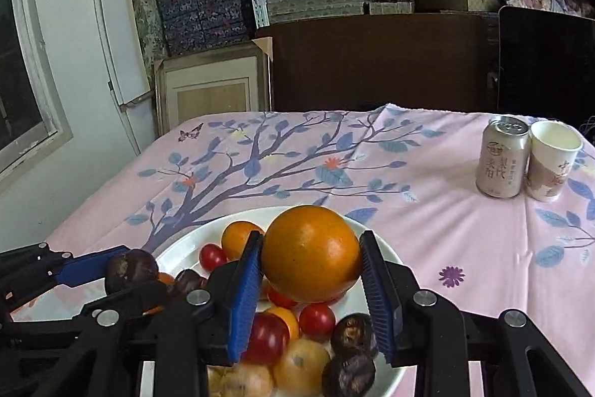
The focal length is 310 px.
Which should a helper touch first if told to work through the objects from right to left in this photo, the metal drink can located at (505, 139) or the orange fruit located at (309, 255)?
the metal drink can
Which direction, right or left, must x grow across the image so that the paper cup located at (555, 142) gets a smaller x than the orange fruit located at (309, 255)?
left
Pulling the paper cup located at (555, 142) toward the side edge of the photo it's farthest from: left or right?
left
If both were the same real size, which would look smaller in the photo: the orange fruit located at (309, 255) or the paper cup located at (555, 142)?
the paper cup
